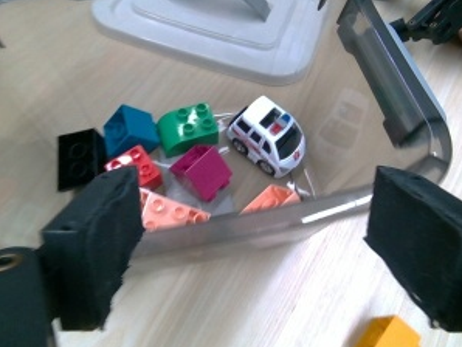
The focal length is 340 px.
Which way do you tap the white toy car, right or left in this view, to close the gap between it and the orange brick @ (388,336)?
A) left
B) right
B) right
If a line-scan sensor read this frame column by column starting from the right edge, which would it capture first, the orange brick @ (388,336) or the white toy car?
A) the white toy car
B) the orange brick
B) the orange brick
